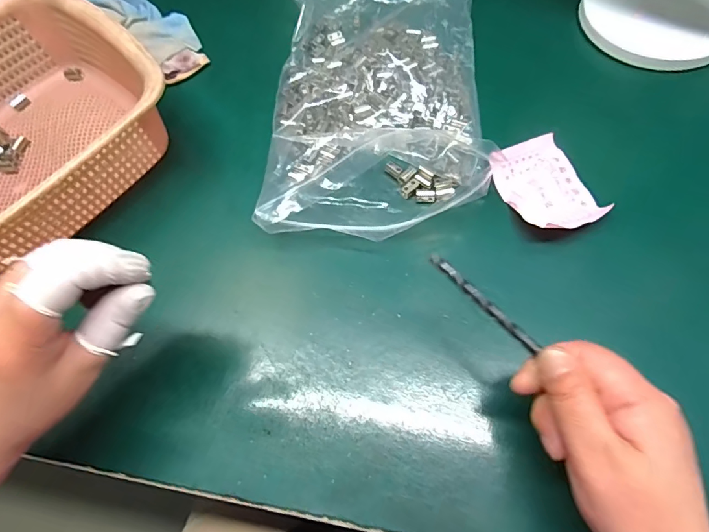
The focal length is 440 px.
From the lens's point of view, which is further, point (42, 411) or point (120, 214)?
point (120, 214)

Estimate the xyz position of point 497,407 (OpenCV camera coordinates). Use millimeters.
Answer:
(92, 91, 287)

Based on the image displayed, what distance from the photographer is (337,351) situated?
1.021 feet

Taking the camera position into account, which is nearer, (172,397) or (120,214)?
(172,397)

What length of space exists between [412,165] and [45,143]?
341mm

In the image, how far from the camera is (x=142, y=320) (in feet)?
1.040

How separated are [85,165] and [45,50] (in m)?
0.201

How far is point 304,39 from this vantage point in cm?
42.9

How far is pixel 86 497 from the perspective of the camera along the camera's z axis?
2.494ft

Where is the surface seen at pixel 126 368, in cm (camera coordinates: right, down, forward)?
(-15.7, 7.0, 30.6)

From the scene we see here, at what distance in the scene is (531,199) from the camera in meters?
0.340

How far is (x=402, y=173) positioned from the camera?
36.1 cm

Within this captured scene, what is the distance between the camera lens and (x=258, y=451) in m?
0.287

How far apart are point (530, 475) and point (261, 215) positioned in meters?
0.246

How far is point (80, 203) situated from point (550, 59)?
44.7 centimetres

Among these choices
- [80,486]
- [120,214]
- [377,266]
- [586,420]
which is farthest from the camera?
[80,486]

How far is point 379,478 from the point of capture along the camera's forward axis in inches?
10.87

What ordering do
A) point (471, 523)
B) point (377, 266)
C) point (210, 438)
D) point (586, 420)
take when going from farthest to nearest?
point (377, 266)
point (210, 438)
point (471, 523)
point (586, 420)

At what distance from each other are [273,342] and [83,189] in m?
0.183

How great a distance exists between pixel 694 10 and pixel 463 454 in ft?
1.445

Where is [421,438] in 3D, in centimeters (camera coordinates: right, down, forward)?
(4.3, 11.0, 28.4)

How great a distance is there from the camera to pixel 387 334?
1.032ft

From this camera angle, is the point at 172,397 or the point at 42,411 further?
the point at 172,397
